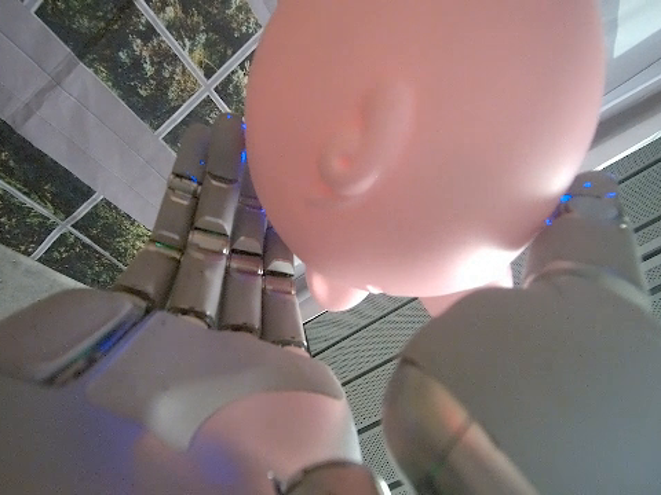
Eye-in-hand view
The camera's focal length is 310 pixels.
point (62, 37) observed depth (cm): 38.5
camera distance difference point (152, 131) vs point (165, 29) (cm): 7.0
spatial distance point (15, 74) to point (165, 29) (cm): 22.3
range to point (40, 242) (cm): 54.8
